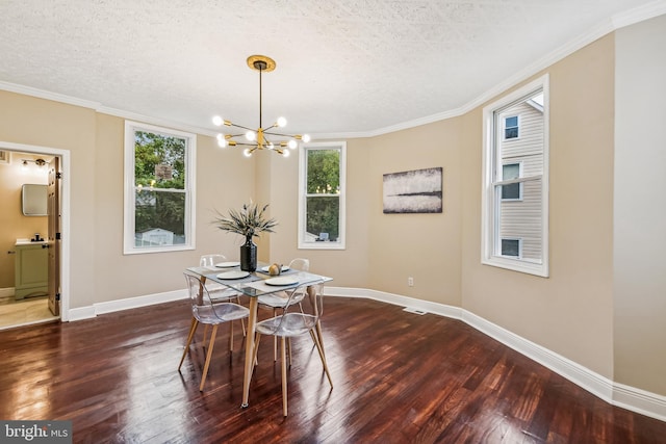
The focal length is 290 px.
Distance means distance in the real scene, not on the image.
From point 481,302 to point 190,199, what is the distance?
4.42 metres

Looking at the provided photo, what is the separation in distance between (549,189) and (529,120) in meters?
0.90

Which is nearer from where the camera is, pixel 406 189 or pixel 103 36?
pixel 103 36

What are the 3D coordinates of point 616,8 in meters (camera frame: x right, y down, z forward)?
(1.95, -1.47, 2.02)

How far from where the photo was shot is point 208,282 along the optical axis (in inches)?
191

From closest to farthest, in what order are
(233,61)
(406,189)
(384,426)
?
(384,426)
(233,61)
(406,189)

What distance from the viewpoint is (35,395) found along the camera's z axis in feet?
6.96

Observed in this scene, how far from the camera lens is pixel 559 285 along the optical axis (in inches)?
101

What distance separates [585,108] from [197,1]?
3.00 m

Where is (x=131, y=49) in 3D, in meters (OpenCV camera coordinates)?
(-1.73, -1.48, 2.52)

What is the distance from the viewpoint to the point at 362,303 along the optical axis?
4.54 m

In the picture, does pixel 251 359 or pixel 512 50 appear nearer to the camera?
pixel 251 359

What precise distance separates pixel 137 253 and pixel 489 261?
469 centimetres

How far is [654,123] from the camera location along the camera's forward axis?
2.00 metres

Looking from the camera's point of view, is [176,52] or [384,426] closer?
[384,426]

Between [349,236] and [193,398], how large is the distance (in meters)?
3.22

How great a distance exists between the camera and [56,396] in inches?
83.2

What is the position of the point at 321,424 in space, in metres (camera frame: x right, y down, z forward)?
(-0.08, 1.30, 1.88)

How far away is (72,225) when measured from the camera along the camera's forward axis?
3641 mm

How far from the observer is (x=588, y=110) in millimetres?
2322

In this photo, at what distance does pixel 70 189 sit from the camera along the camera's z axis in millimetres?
3613

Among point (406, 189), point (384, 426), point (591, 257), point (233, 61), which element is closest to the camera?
point (384, 426)

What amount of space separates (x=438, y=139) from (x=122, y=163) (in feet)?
14.4
